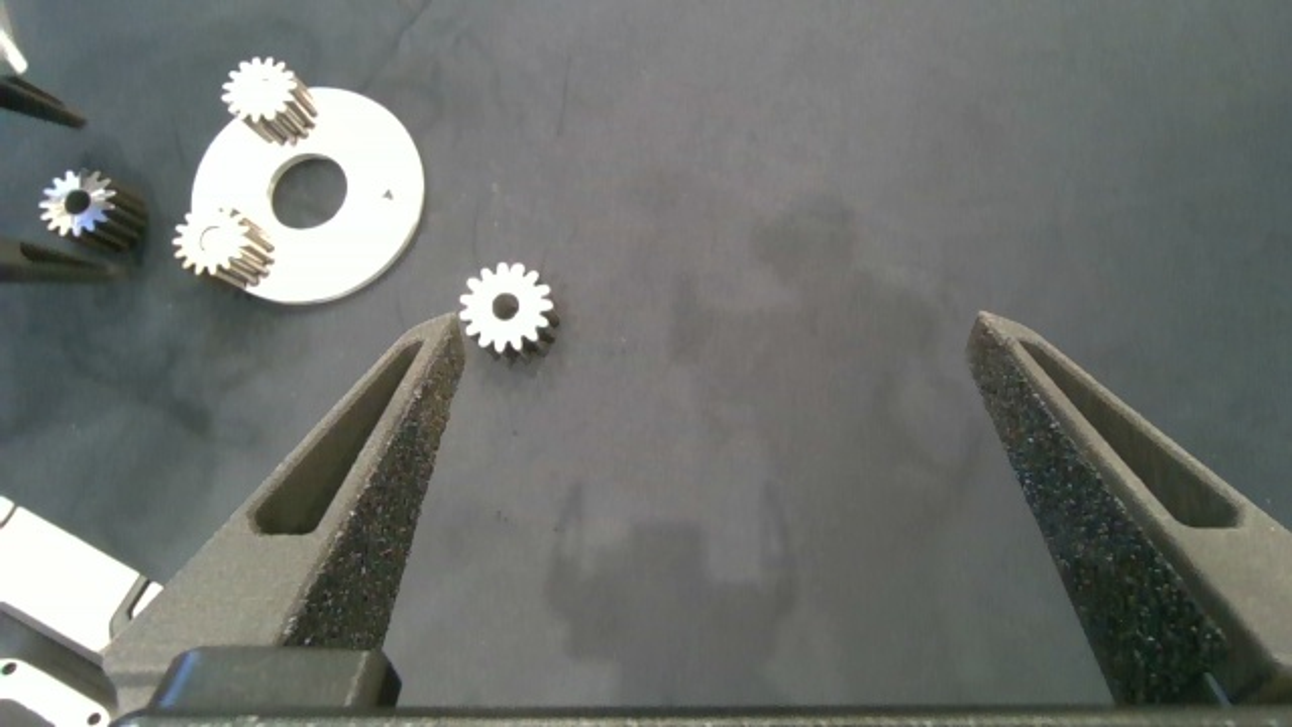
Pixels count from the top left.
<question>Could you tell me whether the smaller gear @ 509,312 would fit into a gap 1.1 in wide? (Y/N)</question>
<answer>N.</answer>
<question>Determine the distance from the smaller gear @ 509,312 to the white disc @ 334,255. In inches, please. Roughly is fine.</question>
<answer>They're about 4 in apart.</answer>
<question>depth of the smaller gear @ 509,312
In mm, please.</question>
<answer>I'd estimate 377 mm.</answer>
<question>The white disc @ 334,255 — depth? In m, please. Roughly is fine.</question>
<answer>Close to 0.38 m.</answer>
